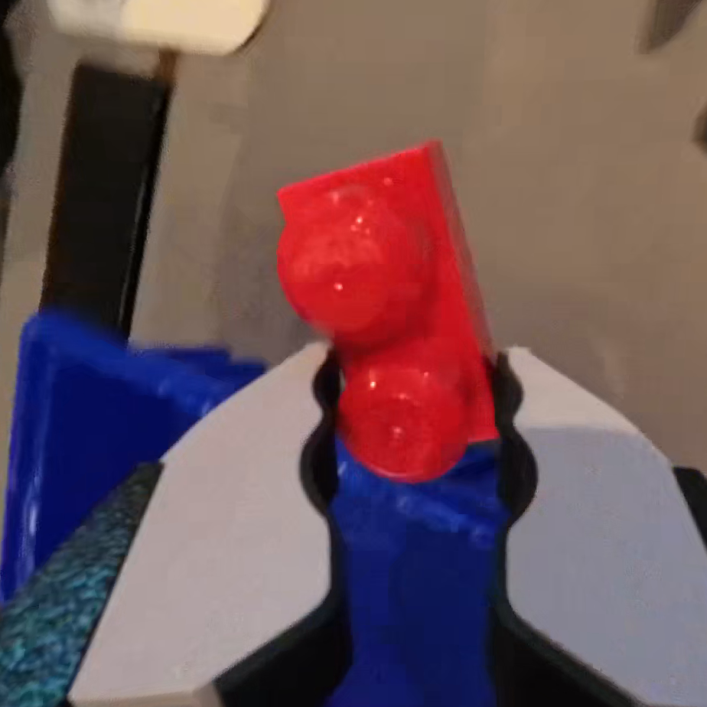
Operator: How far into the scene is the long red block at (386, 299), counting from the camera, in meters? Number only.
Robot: 0.108
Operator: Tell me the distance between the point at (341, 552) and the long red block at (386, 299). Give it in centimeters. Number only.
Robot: 4.7
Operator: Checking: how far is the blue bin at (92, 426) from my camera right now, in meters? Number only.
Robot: 0.385
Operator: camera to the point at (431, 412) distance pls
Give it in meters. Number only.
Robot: 0.113
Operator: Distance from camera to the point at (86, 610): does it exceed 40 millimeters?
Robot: Yes
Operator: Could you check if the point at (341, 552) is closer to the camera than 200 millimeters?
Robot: Yes
